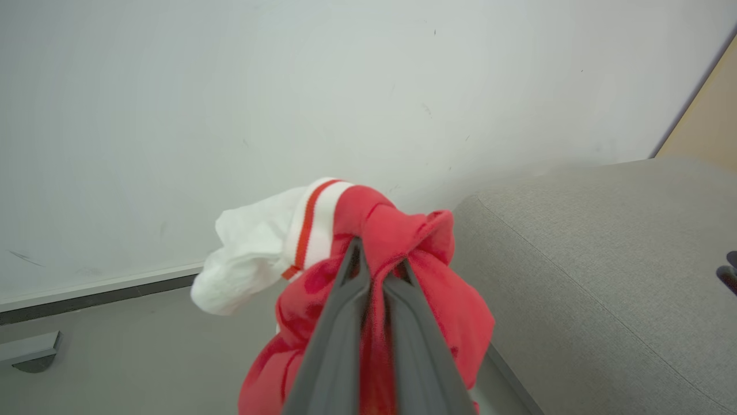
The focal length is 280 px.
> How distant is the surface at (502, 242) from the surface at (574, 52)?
67.1 cm
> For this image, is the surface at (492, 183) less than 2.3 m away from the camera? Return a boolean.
True
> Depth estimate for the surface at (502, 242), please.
53.7 cm
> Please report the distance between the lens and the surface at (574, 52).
78.3 cm
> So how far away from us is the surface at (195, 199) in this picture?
61.4 cm
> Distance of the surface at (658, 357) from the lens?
35.0 cm
